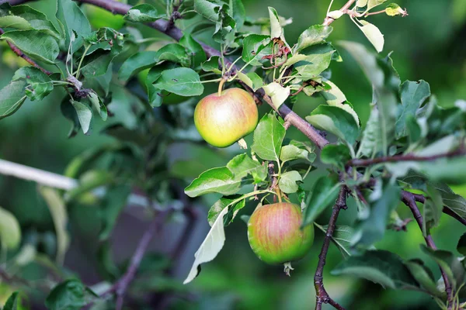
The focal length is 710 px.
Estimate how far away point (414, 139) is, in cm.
56.7
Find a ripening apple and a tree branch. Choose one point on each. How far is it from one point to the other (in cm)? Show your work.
Ripening apple: at (279, 233), depth ~ 66.0 cm
Tree branch: at (428, 239), depth ~ 62.9 cm
Difference in the image plane ~ 13.0 cm
Depth difference = 66.0 - 62.9 = 3.1 cm
Straight-line distance = sqrt(difference in the image plane**2 + depth difference**2) = sqrt(13.0**2 + 3.1**2) = 13.4 cm
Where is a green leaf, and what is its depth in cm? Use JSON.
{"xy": [380, 87], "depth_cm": 55.3}
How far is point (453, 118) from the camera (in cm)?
55.5
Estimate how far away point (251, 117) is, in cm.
69.8
